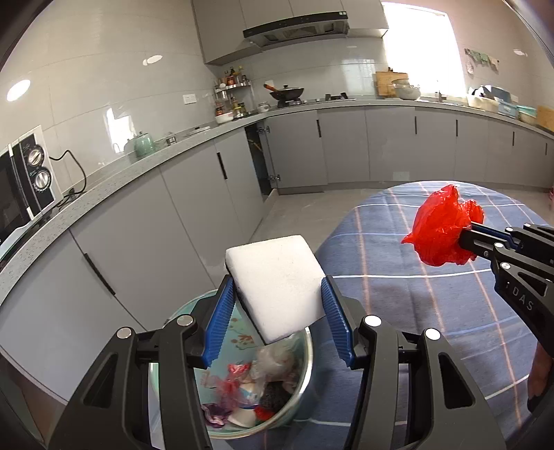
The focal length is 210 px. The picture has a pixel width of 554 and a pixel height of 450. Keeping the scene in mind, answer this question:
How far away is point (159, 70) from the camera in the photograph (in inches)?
43.41

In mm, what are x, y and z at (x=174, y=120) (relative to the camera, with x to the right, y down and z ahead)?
(-797, -832, 1371)

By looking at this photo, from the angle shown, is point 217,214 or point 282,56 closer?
point 217,214

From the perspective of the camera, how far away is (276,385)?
0.273 meters

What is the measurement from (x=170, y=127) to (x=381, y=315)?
1.696 meters

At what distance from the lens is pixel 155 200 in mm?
639

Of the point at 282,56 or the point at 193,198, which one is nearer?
the point at 193,198

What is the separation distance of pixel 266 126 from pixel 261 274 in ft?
5.799

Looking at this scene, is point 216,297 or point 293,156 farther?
point 293,156

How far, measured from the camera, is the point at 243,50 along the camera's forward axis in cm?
150.0

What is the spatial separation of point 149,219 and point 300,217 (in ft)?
3.813

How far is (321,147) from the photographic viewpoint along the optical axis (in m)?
1.656

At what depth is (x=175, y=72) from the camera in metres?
1.261

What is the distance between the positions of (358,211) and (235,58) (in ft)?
7.449

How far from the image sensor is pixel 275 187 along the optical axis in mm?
1967

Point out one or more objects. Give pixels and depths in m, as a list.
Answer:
- red bag [443,232]: 0.133 m
- teal trash bin [294,398]: 0.159 m
- white sponge block [277,280]: 0.114 m

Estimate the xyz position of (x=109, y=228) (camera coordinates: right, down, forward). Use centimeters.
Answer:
(-47.1, 0.4, 46.2)

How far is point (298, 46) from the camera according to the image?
5.236 feet
